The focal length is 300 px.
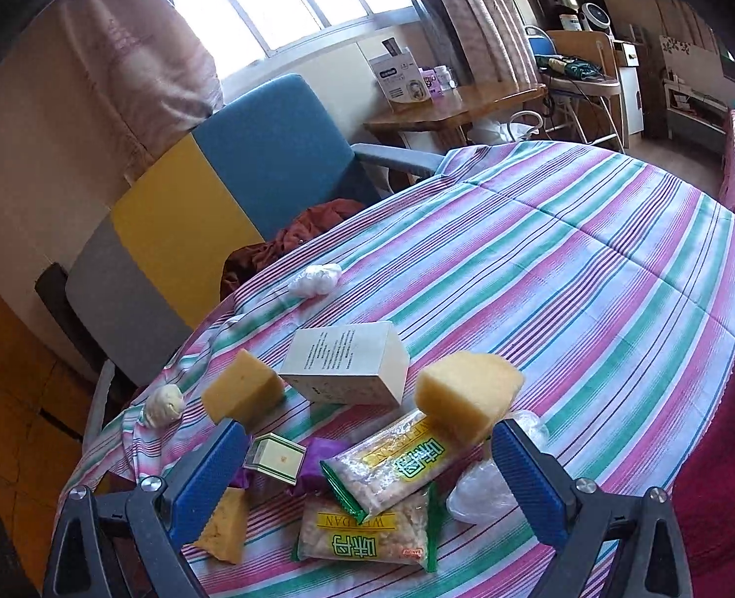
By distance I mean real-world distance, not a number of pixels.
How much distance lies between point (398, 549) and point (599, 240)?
0.342 meters

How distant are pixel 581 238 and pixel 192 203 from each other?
36.49 inches

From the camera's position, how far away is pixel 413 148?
123.5 centimetres

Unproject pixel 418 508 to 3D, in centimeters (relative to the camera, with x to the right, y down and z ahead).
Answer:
(3.2, 12.7, 15.2)

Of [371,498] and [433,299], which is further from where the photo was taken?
[433,299]

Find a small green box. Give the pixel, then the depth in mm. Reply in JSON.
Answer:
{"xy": [275, 456], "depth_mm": 186}

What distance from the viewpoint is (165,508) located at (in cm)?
5.3

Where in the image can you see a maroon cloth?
(295, 243)

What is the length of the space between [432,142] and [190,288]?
46.48 inches

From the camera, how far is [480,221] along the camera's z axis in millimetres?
360

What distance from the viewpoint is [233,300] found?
17.54 inches

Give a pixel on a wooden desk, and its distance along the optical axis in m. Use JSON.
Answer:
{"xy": [452, 110], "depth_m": 0.740}

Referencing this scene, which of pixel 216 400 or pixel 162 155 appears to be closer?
pixel 216 400

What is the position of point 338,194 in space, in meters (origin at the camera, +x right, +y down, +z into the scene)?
(-0.086, -0.320, 0.886)

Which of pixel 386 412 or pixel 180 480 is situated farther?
pixel 386 412

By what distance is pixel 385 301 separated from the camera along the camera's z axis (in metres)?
0.331

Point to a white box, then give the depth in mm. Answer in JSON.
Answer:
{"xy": [347, 363], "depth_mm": 225}

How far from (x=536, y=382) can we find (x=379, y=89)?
1.288 m

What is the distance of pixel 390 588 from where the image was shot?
0.423 feet

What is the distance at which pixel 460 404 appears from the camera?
157mm

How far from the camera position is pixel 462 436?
0.161m
